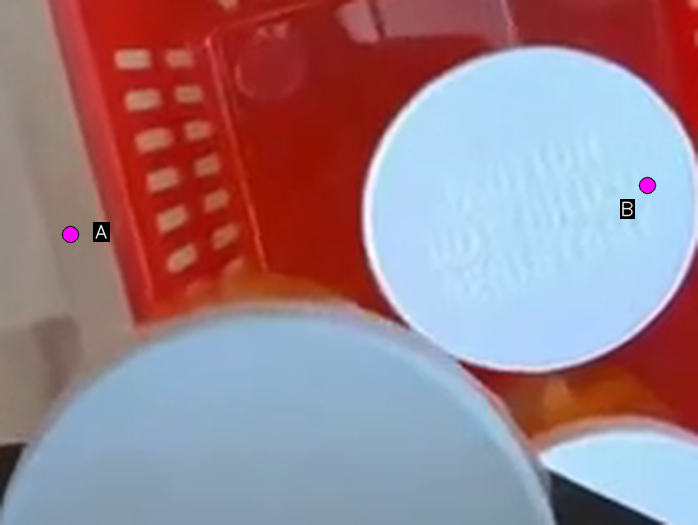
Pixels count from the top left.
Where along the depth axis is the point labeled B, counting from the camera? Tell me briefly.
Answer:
Maybe 15.2 cm.
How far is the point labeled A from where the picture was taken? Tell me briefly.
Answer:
Estimated at 22.2 cm.
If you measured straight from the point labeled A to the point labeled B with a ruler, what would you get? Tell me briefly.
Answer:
Roughly 12.1 cm in a straight line.
